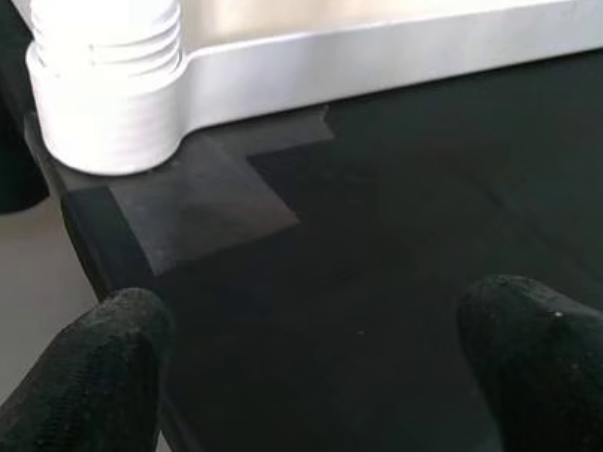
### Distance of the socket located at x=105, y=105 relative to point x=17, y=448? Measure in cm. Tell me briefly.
The vector from point x=17, y=448 to the socket located at x=105, y=105 has a length of 16.4 cm.

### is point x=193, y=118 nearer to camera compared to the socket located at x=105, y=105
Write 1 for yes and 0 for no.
0

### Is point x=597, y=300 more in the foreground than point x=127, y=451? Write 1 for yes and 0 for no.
0

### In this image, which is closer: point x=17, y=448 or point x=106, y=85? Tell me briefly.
Of point x=106, y=85 and point x=17, y=448, the one nearer the lens is point x=17, y=448.

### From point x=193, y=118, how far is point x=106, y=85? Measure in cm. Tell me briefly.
Between point x=193, y=118 and point x=106, y=85, the distance is 4.7 cm.

